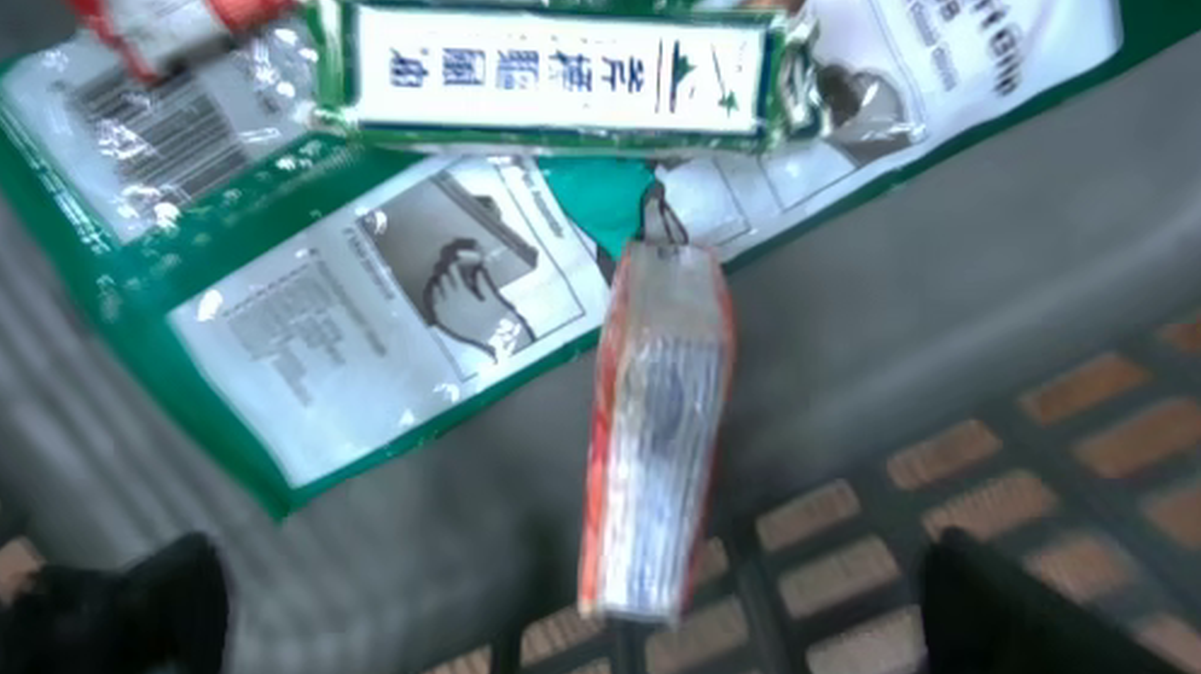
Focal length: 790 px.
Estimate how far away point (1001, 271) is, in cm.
20.1
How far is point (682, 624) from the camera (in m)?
0.188
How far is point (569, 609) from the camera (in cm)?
21.4
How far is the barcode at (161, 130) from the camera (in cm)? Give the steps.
True span ≈ 3.1 cm
Edge pixels: (137, 82), (196, 199)
Span in the image = sqrt((196 - 137)^2 + (199 - 82)^2) = 131 px
Distance = focal length * true span / span in the image = 790 * 3.1 / 131 = 18.7 cm
